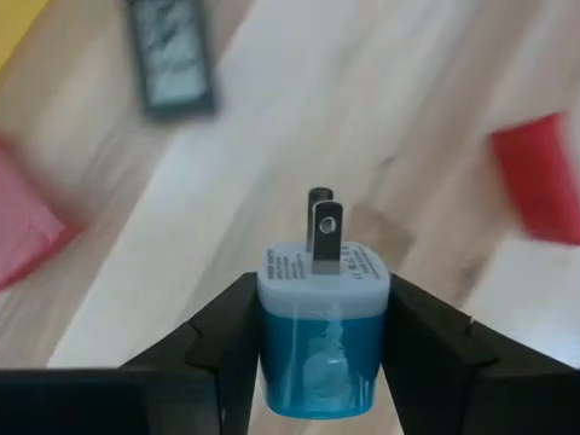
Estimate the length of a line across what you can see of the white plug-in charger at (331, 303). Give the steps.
Physical size ≈ 2.7 cm
Opposite edges: (261, 303), (386, 303)
Size in the image = 386 - 261 = 125 px
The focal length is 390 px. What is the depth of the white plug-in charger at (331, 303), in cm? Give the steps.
Depth = focal length · physical size / size in the image = 390 · 2.7 / 125 = 8.4 cm
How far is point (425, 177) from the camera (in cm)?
20.5
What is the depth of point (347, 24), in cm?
19.5
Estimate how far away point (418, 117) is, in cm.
20.2
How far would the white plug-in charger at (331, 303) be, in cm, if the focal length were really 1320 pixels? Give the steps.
Depth = focal length · physical size / size in the image = 1320 · 2.7 / 125 = 28.5 cm
